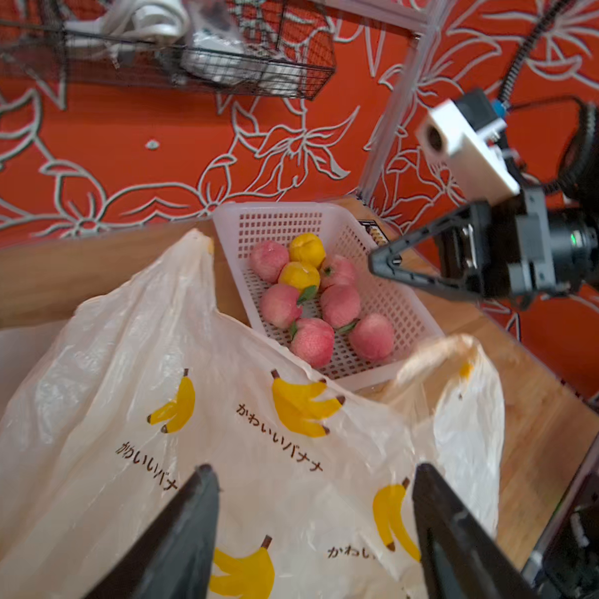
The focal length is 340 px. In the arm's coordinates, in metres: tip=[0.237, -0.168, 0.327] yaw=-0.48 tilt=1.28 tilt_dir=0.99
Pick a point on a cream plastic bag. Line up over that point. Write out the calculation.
Cream plastic bag: at (158, 390)
Where the gripper would land: below the picture
Error right in the picture ≈ -0.065 m
Error up in the picture ≈ 0.079 m
Picture right, in the arm's axes = (cos(yaw), sin(yaw)) = (cos(-0.48), sin(-0.48)) = (0.887, -0.462)
Picture up, in the arm's axes = (-sin(yaw), cos(yaw)) = (0.462, 0.887)
Move = error right × picture right + error up × picture up = -0.065 × (0.887, -0.462) + 0.079 × (0.462, 0.887) = (-0.021, 0.100) m
New position = tip + move = (0.237, -0.168) + (-0.021, 0.100) = (0.216, -0.068) m
Length of the move = √((-0.021)² + 0.100²) = 0.102 m
Lined up before moving (within 0.02 m)? 0.102 ≥ 0.02, so no
